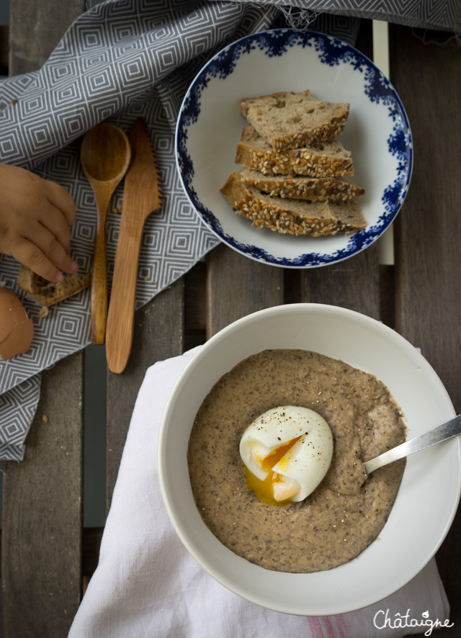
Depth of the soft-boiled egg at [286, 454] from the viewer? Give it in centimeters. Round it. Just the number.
44
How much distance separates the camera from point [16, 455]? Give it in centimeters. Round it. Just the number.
50
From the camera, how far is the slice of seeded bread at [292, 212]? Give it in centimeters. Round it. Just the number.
48
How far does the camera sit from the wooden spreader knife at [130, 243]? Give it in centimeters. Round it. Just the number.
50
